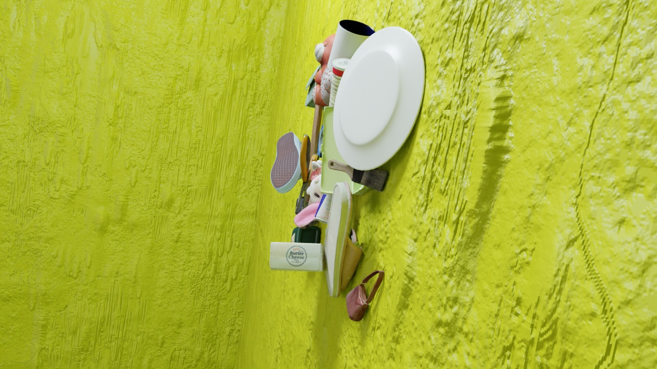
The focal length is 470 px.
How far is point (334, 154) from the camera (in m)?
0.888
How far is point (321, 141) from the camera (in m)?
1.264
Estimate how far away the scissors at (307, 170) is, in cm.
112.1
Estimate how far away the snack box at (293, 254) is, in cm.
102.4
